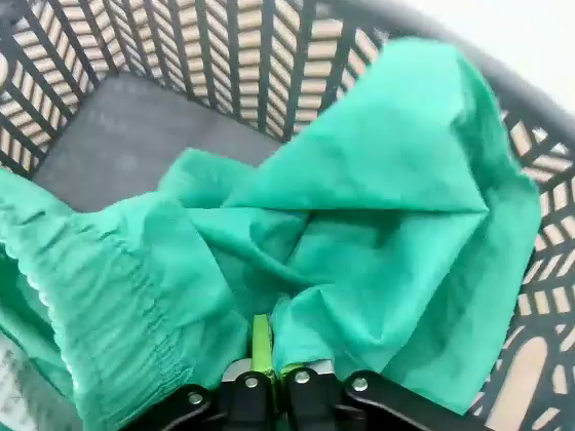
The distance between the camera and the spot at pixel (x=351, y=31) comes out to 131mm.
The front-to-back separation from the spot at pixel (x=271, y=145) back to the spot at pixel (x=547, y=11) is 105mm.
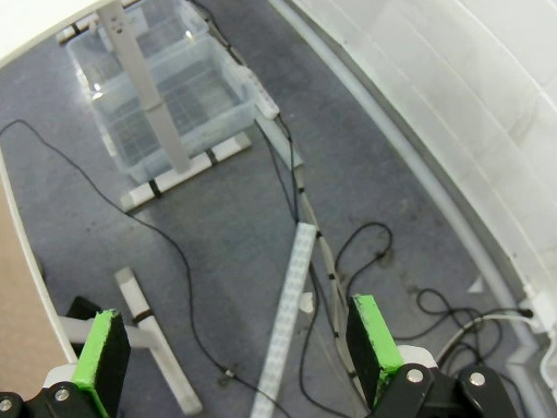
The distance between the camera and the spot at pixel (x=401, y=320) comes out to 1190mm.
